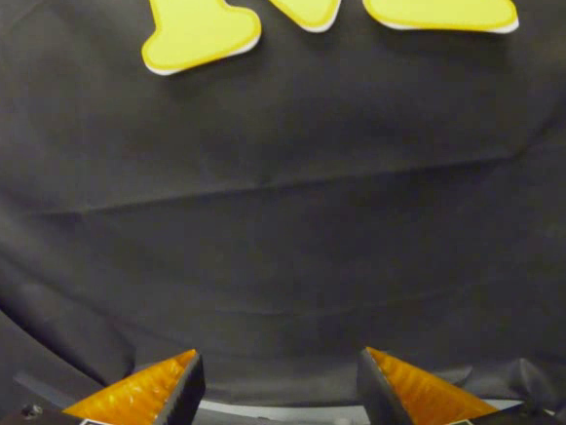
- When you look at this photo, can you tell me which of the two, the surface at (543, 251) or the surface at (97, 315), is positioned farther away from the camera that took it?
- the surface at (97, 315)
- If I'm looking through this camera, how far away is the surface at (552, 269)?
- 0.381 m
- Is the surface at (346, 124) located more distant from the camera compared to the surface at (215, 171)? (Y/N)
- N
